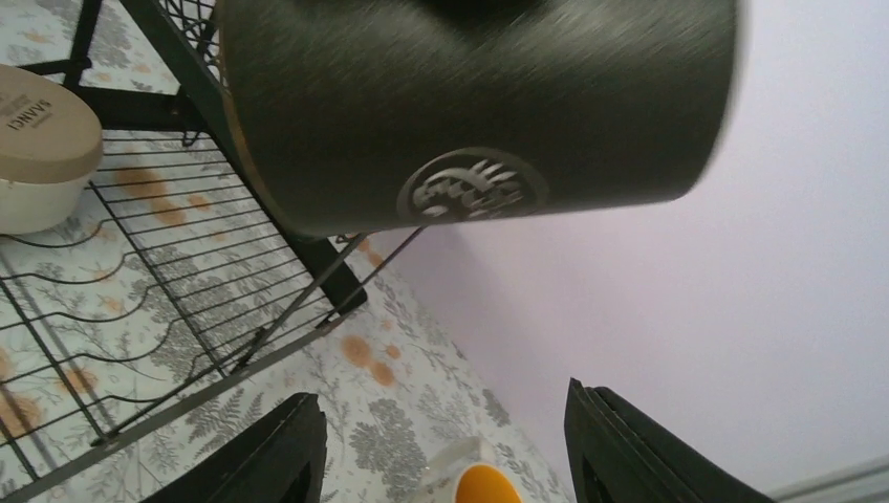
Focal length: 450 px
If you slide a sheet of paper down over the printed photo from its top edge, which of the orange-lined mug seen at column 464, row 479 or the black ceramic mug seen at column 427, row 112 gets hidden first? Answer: the black ceramic mug
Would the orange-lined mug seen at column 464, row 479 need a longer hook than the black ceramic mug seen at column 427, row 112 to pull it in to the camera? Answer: yes
